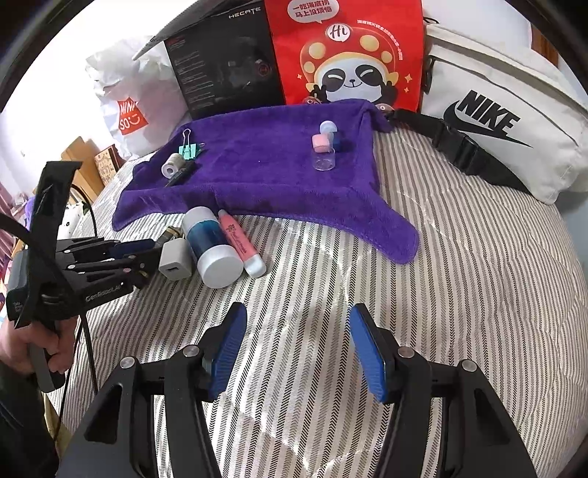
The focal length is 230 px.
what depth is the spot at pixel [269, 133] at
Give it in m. 0.315 m
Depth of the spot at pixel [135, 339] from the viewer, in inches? 6.3 in
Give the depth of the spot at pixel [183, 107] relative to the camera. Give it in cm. 36.7 cm
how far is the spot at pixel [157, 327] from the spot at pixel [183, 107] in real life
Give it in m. 0.443 m
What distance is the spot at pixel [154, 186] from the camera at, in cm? 28.8 cm
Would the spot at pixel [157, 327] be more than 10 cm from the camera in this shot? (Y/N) Y
